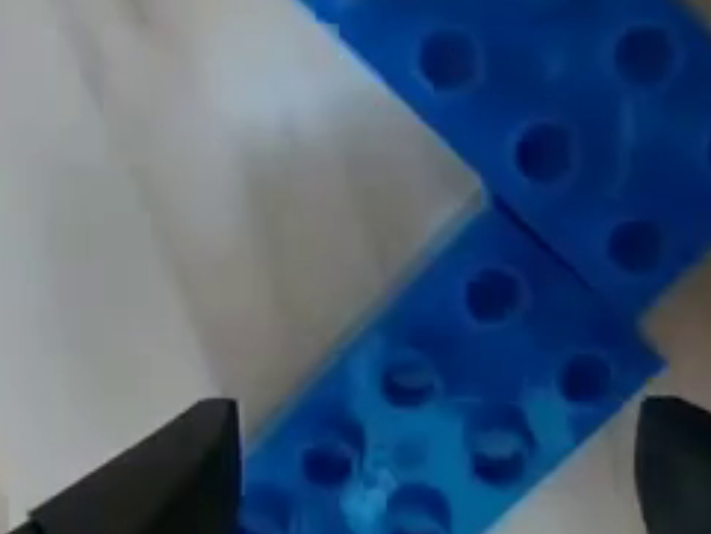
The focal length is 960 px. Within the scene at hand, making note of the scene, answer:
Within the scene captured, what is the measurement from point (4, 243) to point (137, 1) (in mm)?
43

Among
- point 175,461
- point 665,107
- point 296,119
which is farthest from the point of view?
point 296,119

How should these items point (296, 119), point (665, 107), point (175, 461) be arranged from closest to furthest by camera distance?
1. point (175, 461)
2. point (665, 107)
3. point (296, 119)

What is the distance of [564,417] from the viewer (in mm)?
124

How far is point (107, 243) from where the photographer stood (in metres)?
0.146

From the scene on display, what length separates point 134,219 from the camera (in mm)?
145

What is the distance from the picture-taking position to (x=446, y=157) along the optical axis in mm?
139

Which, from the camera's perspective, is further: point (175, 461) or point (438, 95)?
point (438, 95)

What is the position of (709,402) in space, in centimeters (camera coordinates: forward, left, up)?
(14.4, -5.3, -2.0)

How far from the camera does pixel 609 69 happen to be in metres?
0.113

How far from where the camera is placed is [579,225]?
11.8 cm

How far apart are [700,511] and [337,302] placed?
0.068m

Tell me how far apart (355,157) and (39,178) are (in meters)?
0.048

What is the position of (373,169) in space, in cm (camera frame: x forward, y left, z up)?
(14.0, -0.3, 1.4)

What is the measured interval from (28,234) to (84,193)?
12mm

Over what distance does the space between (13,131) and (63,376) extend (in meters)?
0.039

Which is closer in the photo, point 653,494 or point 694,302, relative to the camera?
point 653,494

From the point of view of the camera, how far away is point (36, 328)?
151mm

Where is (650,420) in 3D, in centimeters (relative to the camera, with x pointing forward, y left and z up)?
(10.3, -3.2, -1.7)

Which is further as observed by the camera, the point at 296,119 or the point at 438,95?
the point at 296,119

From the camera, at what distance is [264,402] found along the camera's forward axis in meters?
0.150

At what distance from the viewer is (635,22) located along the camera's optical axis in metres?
0.113

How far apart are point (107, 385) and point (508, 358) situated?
66 millimetres
